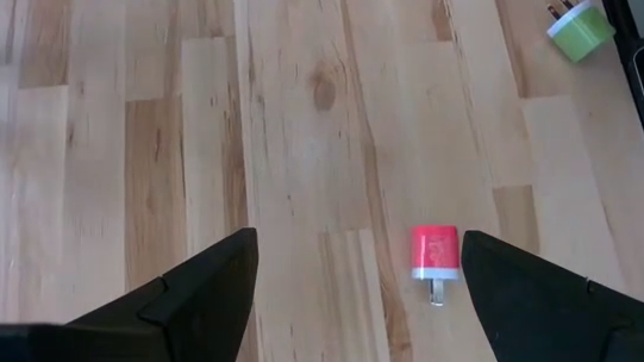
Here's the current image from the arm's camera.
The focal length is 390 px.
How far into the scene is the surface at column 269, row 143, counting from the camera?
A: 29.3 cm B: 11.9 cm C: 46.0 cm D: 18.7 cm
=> A
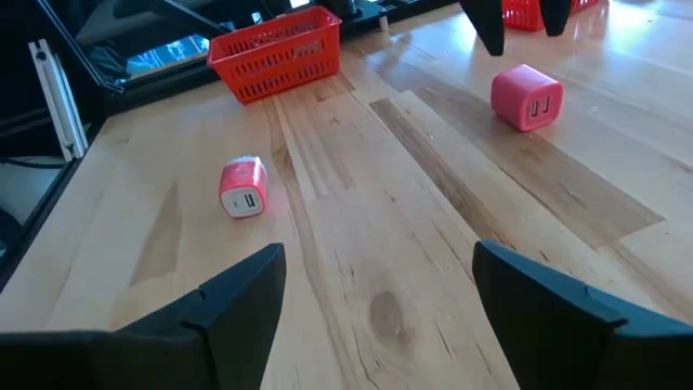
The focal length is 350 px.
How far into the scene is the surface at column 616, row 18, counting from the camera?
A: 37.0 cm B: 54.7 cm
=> A
